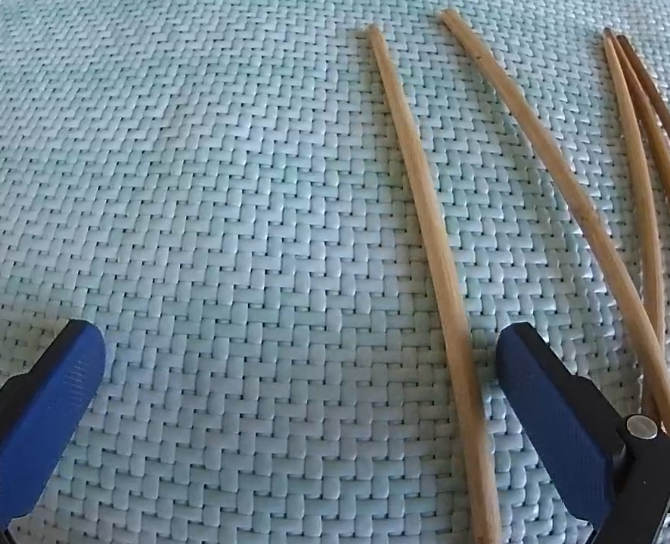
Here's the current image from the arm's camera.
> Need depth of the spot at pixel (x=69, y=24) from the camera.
15.8 cm
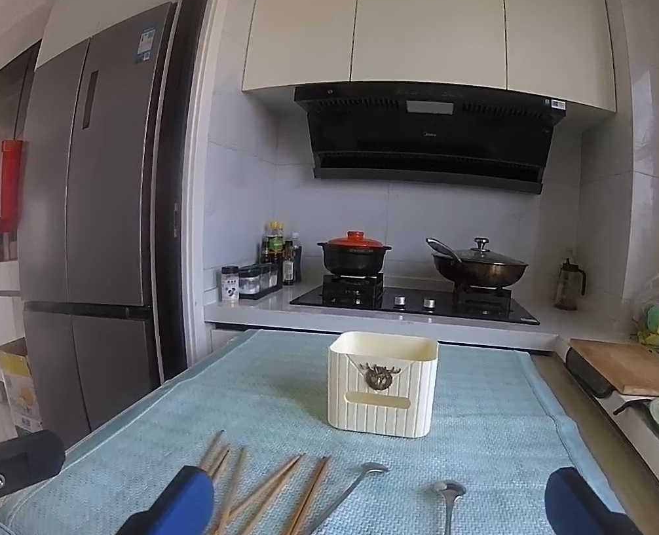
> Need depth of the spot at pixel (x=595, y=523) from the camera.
6.3 cm
